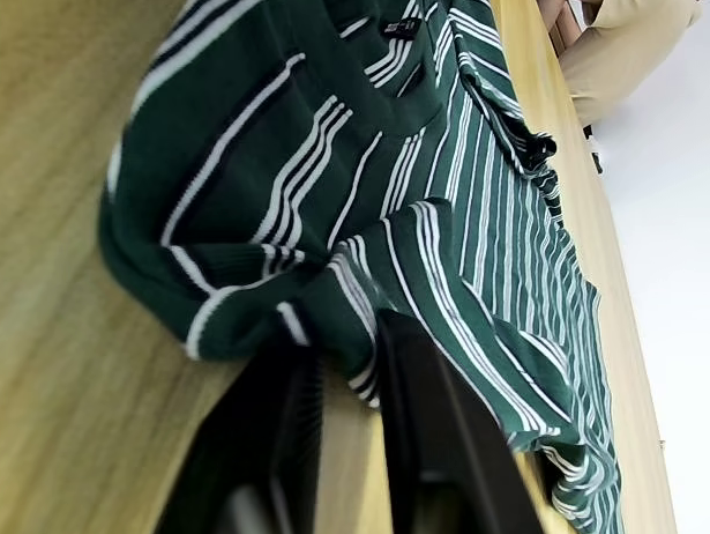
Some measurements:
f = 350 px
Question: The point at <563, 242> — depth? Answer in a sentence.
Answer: In this image, the depth of the point at <563, 242> is roughly 37.6 centimetres.

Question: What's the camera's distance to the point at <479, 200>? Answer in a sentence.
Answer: From the lens, the point at <479, 200> is about 22.3 centimetres away.

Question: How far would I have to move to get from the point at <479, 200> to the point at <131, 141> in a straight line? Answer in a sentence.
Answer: The point at <131, 141> lies at a distance from the point at <479, 200> of about 19.4 centimetres.

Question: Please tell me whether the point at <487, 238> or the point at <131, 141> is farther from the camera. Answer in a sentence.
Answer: Between the point at <487, 238> and the point at <131, 141>, the more distant from the lens is the point at <487, 238>.

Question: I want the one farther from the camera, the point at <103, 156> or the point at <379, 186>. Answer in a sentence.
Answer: For the point at <103, 156> versus the point at <379, 186>, the deeper object is the point at <379, 186>.

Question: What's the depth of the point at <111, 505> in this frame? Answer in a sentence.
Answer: The point at <111, 505> lies at roughly 6.3 centimetres from the camera.

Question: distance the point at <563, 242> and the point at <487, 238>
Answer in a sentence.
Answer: The point at <563, 242> and the point at <487, 238> are 20.6 centimetres apart.

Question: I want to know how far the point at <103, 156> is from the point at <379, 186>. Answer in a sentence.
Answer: Going straight from the point at <103, 156> to the point at <379, 186> covers 9.3 centimetres.

